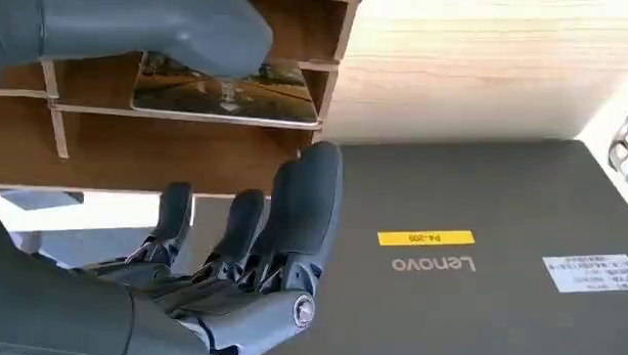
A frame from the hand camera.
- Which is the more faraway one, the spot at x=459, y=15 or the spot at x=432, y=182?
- the spot at x=432, y=182
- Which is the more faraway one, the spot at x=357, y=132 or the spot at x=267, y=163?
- the spot at x=357, y=132
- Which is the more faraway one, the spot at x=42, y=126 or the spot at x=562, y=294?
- the spot at x=562, y=294
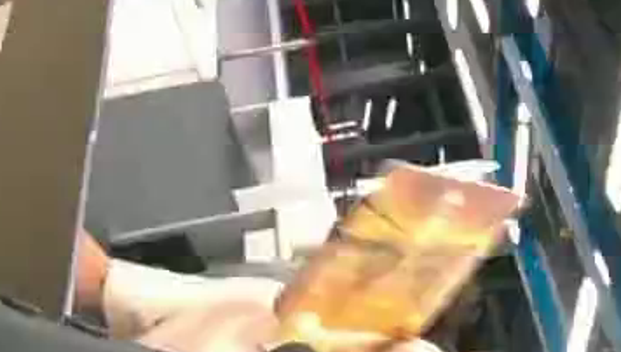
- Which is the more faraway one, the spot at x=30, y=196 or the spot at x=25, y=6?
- the spot at x=25, y=6
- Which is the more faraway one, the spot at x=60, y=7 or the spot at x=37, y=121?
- the spot at x=60, y=7
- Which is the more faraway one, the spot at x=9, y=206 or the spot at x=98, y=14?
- the spot at x=98, y=14
